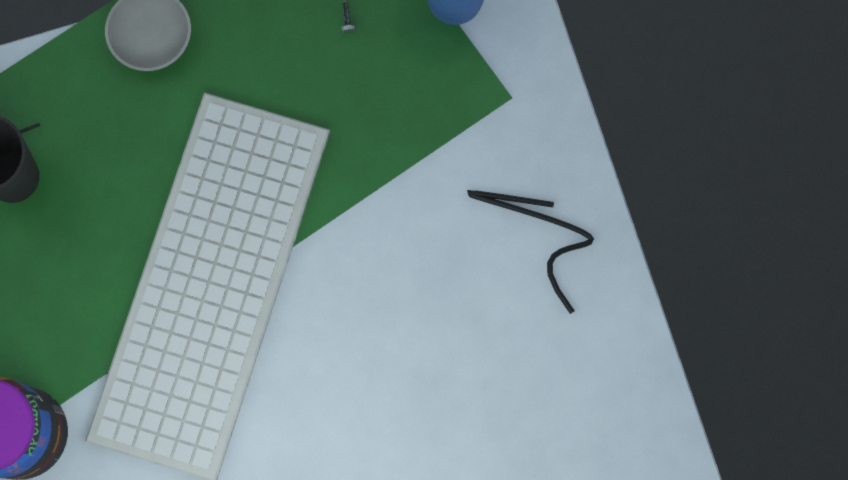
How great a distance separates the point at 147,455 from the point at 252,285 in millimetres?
188

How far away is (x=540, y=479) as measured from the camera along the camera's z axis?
1.45 m

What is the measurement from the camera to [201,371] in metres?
1.45

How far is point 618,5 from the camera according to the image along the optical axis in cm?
242.8

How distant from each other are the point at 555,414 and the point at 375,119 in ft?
1.11

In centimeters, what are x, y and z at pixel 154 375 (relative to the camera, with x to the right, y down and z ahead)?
(-25.6, 12.9, 144.6)

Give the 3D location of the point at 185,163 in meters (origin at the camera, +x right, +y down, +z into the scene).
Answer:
(-0.233, -0.075, 1.486)

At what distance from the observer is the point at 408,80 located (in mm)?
1518

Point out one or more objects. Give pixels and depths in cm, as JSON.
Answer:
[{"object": "keyboard", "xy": [208, 288], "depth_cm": 146.1}, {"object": "bolt", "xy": [348, 25], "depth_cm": 151.3}]

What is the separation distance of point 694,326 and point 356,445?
1.00 m

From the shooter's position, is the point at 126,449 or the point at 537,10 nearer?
the point at 126,449

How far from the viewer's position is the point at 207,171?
1.48 m

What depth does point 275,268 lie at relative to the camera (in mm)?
1468

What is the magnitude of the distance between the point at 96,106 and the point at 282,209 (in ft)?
0.71

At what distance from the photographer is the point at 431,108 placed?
4.962ft

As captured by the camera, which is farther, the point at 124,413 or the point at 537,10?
the point at 537,10

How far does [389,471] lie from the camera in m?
1.45
